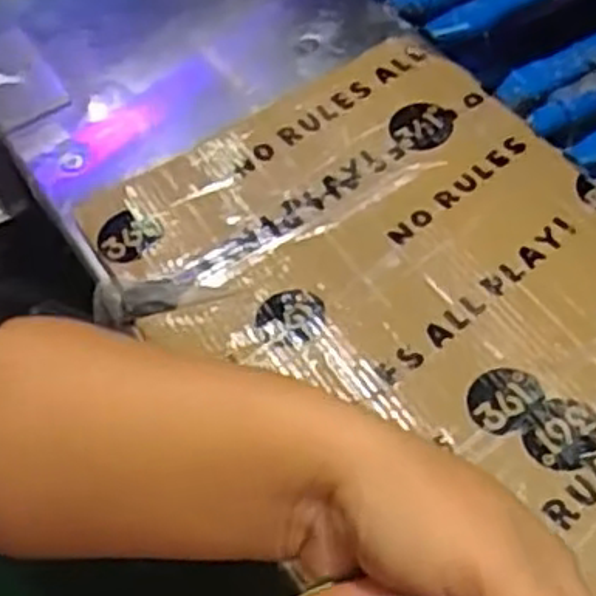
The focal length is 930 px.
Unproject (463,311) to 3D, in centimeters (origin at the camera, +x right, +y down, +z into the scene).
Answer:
(7.8, 0.7, 43.7)

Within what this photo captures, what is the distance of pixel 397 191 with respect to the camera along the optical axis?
48.9cm

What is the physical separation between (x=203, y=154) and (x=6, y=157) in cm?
13.4

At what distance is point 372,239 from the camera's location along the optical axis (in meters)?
0.471

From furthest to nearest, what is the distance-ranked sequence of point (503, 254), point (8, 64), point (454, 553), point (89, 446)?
1. point (8, 64)
2. point (503, 254)
3. point (89, 446)
4. point (454, 553)

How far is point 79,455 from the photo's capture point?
0.278m

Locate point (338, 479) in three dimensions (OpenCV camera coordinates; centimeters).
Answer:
(1.2, 5.2, 26.5)

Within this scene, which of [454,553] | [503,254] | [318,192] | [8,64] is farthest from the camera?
[8,64]

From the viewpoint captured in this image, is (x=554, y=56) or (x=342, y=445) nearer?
(x=342, y=445)

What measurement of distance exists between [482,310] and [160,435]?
0.684 ft

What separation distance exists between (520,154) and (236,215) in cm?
15.4

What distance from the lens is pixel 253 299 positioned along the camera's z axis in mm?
461

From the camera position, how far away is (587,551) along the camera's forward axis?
0.358m

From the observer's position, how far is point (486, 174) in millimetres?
488

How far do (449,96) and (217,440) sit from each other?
0.309 metres

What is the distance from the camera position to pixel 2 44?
598 millimetres

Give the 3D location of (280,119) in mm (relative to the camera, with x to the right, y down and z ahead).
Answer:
(-9, -98, 527)

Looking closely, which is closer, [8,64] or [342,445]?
[342,445]

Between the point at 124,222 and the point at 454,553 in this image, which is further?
the point at 124,222

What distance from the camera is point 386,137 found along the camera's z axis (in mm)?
512

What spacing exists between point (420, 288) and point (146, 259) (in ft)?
0.466

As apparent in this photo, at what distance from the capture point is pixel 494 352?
0.422 meters

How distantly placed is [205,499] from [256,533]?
20 millimetres
